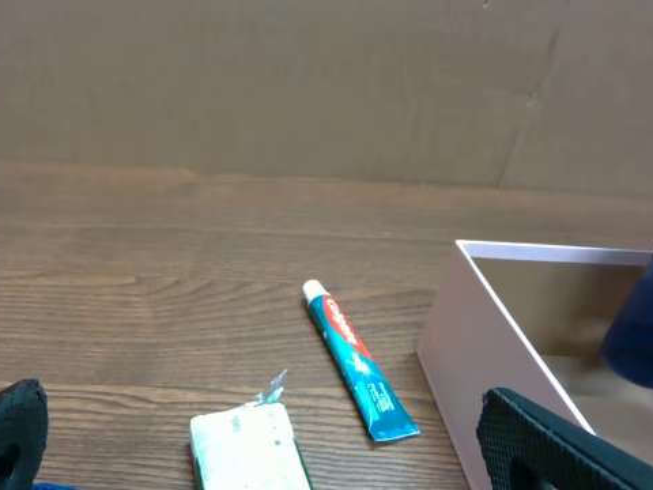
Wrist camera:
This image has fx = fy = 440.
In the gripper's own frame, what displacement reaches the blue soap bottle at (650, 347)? Right: 220 millimeters, down: 90 millimeters and forward: 129 millimeters
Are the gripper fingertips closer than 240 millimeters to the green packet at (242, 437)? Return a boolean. True
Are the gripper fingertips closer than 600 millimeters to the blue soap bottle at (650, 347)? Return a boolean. True
